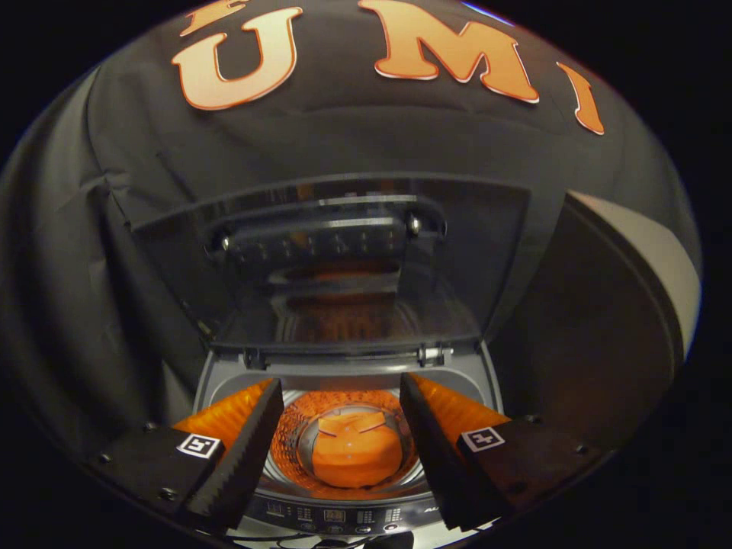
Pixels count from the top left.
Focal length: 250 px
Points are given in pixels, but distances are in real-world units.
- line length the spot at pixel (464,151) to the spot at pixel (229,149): 0.509 m
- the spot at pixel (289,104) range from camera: 0.351 m
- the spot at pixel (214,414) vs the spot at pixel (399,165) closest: the spot at pixel (214,414)
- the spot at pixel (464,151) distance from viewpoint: 0.422 m
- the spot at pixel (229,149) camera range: 0.415 m
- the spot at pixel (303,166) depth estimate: 0.461 m
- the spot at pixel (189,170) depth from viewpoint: 0.437 m
